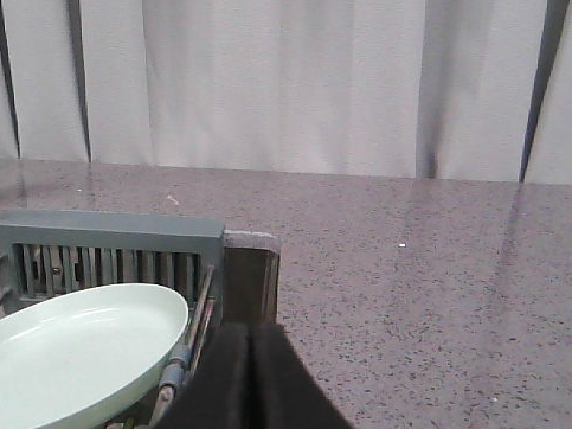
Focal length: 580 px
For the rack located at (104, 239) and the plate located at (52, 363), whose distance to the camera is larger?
the rack
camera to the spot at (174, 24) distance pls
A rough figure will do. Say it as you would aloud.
six hundred thirteen millimetres
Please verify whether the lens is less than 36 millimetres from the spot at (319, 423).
no
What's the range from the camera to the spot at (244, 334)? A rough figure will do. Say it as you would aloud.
one hundred ten millimetres
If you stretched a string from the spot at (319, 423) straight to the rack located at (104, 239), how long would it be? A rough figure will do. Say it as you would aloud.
four hundred twenty-five millimetres
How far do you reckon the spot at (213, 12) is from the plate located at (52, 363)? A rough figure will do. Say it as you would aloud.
three hundred seventy-eight millimetres
